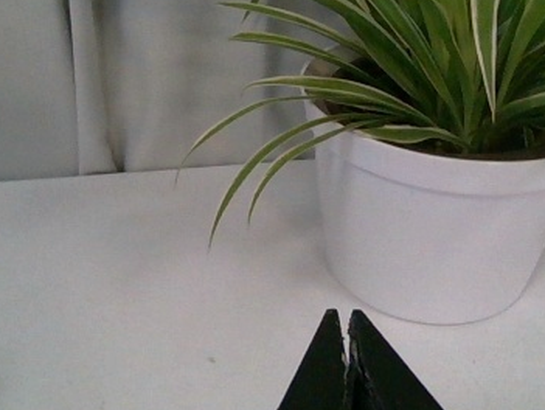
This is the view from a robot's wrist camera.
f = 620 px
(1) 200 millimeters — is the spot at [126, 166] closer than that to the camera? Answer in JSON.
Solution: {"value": false}
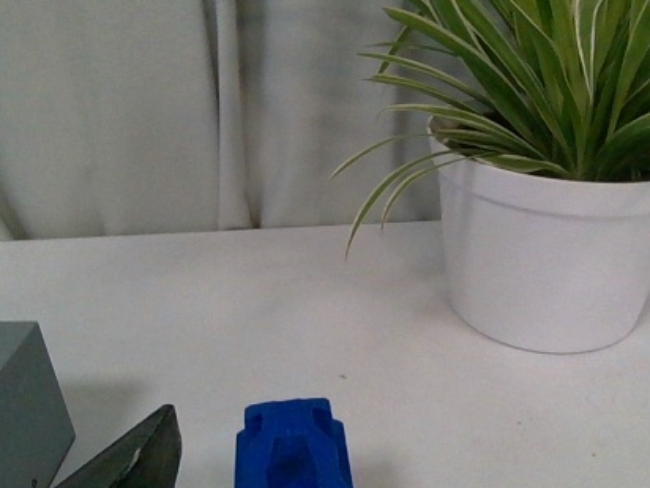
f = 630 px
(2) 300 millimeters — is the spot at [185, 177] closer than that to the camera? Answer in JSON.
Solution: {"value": false}
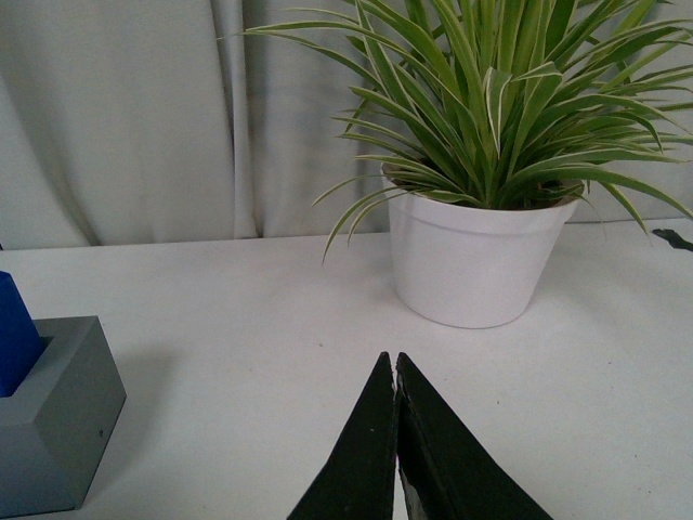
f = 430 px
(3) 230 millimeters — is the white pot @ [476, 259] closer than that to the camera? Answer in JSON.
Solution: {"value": false}
